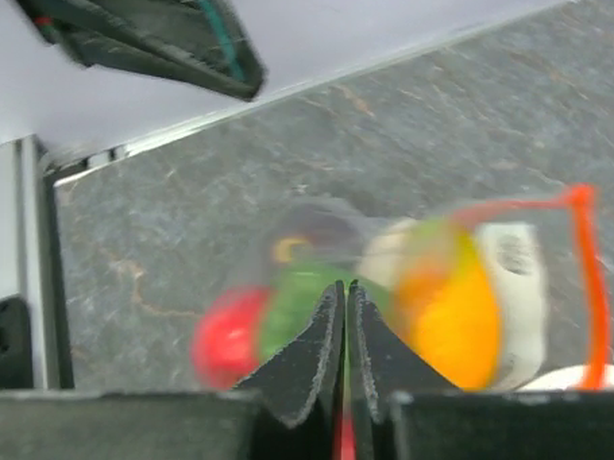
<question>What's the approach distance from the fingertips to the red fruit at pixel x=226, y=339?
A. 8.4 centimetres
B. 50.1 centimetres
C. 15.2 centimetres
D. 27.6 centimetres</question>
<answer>A</answer>
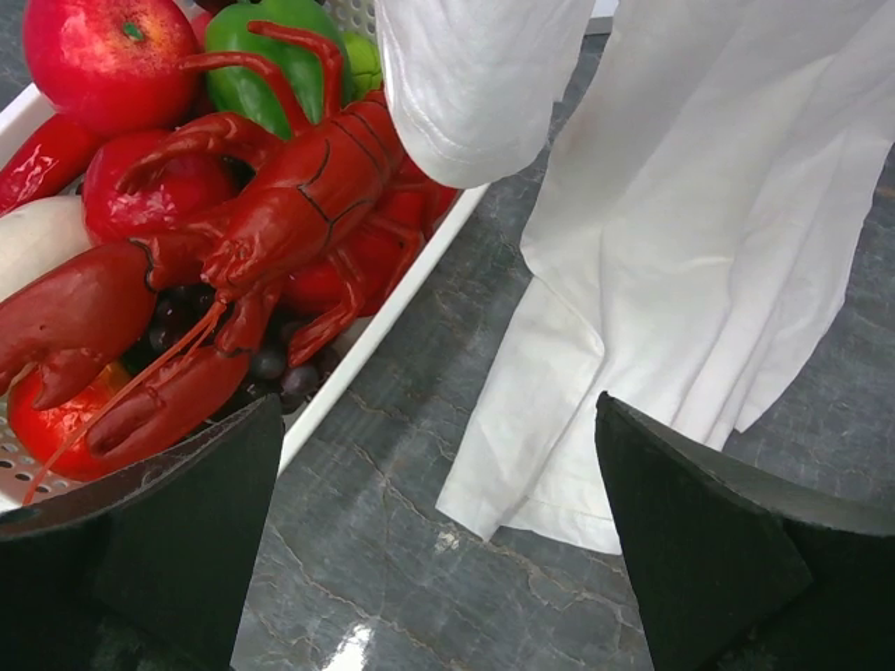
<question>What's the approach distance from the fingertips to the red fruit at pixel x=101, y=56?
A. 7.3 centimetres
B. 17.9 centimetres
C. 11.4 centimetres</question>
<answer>B</answer>
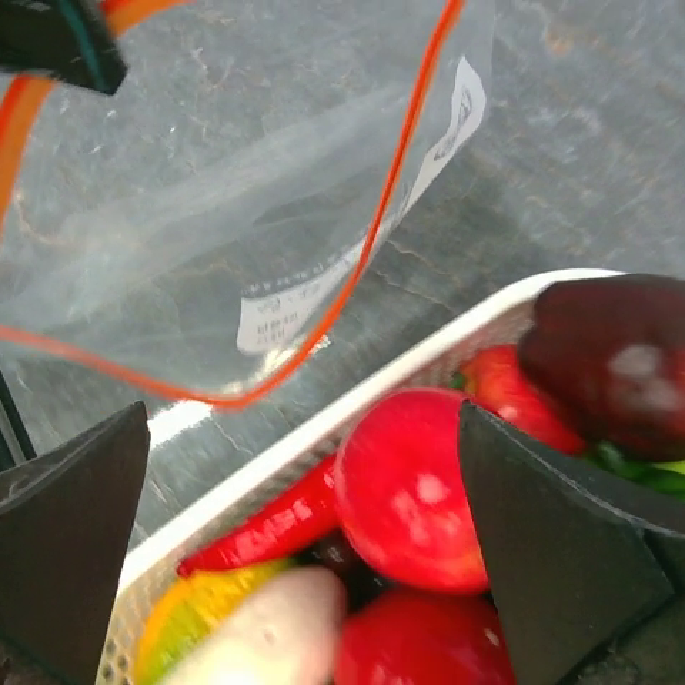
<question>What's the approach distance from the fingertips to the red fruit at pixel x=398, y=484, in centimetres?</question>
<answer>1.0 centimetres</answer>
